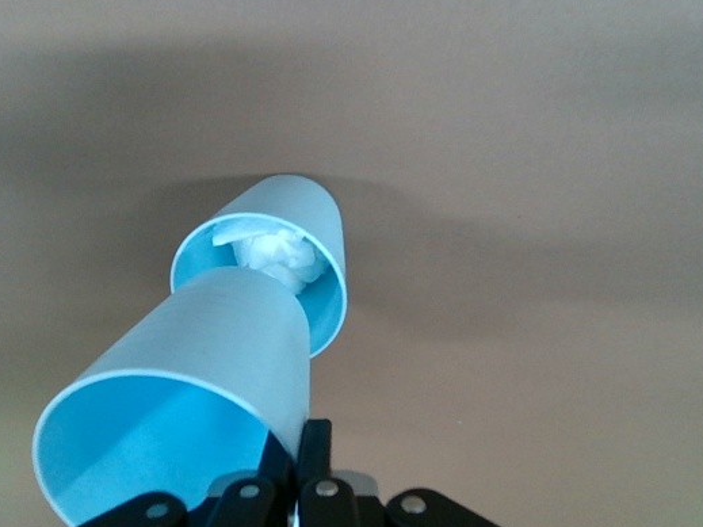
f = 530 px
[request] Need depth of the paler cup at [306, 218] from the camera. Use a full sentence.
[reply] Relative to the camera, the paler cup at [306, 218] sits at a depth of 223mm.
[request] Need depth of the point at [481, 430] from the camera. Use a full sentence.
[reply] Relative to the camera, the point at [481, 430] sits at a depth of 357mm.
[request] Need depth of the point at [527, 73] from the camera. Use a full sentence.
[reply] Relative to the camera, the point at [527, 73] sits at a depth of 252mm.
